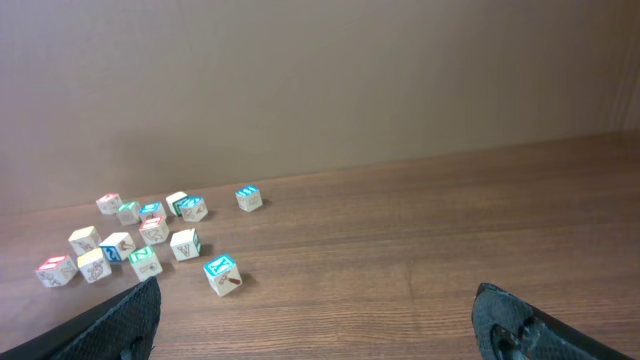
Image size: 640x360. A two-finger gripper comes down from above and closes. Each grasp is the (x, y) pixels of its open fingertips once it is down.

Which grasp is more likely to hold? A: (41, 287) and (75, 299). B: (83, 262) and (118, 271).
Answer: B

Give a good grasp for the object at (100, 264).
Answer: [[69, 280], [121, 265]]

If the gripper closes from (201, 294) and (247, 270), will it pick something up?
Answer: Yes

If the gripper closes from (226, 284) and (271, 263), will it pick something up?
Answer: No

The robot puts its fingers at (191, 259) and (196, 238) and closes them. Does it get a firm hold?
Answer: Yes

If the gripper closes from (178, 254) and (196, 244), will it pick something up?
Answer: No

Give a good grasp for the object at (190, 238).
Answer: [[169, 260], [205, 239]]

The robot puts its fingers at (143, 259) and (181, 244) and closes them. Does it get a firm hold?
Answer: No

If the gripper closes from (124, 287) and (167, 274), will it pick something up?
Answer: No

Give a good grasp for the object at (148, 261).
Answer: [[125, 270], [173, 264]]

